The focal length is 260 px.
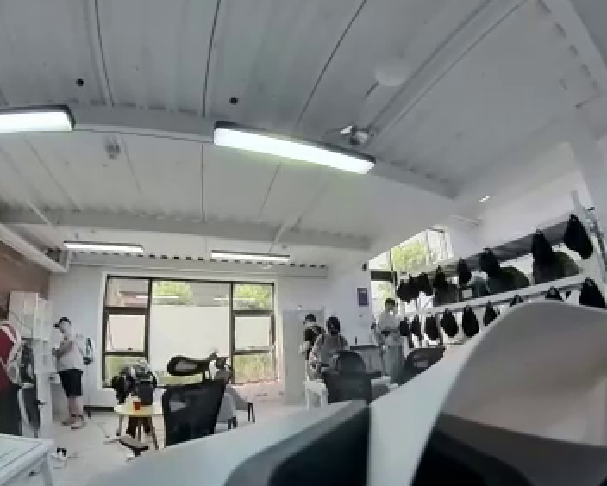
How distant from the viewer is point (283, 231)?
3.905 meters

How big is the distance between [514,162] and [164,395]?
10.623 feet

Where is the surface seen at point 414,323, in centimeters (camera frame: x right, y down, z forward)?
(111.2, 81.1, 237.8)

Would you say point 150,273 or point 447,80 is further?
point 150,273

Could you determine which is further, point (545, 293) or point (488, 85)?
point (488, 85)

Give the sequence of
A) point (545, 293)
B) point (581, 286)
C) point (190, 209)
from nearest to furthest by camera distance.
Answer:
point (581, 286)
point (545, 293)
point (190, 209)

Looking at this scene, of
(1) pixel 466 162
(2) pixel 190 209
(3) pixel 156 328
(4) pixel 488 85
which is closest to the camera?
(4) pixel 488 85

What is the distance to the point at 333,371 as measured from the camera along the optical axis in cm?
165.0

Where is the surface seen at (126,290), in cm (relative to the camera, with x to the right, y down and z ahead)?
(-317.2, 75.3, 434.6)

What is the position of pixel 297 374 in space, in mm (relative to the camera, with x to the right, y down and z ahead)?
(-176, 2317, 4283)

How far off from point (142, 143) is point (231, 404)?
237.9 centimetres

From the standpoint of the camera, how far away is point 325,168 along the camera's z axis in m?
2.575

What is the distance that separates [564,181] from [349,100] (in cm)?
594.9

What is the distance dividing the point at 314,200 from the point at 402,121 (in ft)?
4.814

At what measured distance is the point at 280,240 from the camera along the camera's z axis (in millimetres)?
3875

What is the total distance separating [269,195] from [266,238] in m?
0.905

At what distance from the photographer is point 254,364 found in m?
4.360

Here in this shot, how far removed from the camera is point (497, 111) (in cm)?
165.5

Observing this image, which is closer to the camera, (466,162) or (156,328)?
(466,162)

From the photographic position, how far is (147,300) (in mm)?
4375

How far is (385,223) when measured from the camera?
3.721 m

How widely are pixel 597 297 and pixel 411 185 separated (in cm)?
191.1

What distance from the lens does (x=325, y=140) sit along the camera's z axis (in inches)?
87.27
